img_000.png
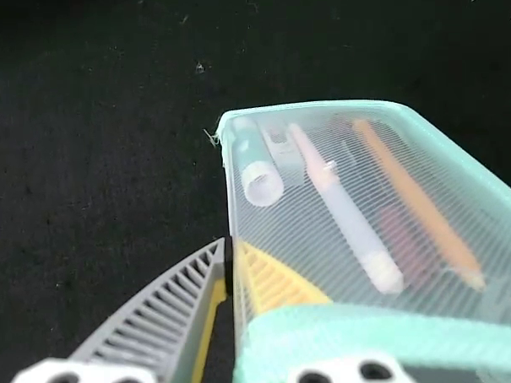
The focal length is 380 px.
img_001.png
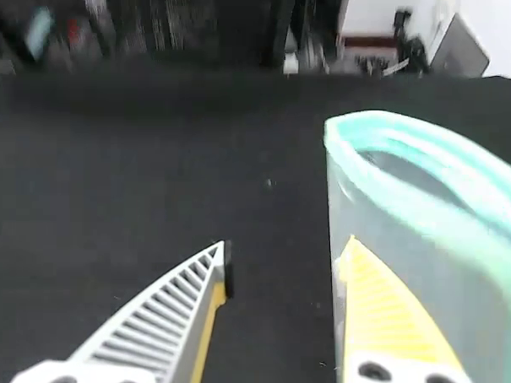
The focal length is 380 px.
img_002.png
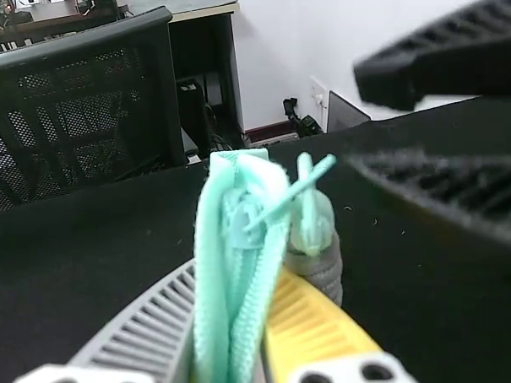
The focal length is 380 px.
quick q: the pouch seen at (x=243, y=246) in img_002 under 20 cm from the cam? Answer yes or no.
Yes
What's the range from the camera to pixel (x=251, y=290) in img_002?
About 9.1 cm
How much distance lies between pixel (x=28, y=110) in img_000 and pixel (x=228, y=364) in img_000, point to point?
About 20.4 cm
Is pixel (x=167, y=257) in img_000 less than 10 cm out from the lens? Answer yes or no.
No
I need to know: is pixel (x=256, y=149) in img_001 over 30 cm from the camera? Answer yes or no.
Yes
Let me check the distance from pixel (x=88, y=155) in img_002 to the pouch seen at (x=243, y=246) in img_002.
About 64.5 cm
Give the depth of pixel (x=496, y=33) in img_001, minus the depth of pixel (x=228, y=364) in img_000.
97.8 cm
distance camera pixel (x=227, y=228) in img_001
About 37.0 cm
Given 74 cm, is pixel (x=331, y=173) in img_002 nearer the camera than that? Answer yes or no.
Yes
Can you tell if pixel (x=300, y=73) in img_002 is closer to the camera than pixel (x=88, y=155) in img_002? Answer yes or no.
No
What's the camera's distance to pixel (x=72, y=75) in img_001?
About 51.1 cm
